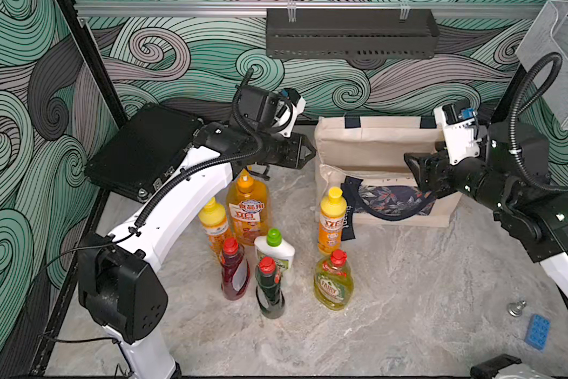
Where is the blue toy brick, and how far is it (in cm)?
(537, 334), 81.6 cm
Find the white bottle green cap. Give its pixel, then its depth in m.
(272, 245), 0.783 m
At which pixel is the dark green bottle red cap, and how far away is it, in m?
(271, 301), 0.773 m
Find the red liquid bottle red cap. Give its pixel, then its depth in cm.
(235, 280), 80.3 cm
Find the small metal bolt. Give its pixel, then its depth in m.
(515, 309), 0.848 m
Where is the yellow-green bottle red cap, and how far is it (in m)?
(335, 284), 0.791 m
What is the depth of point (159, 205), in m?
0.501
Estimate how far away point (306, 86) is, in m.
1.184
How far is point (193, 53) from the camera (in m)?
1.093
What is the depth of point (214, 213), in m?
0.787
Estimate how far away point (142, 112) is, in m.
1.203
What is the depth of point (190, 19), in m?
1.018
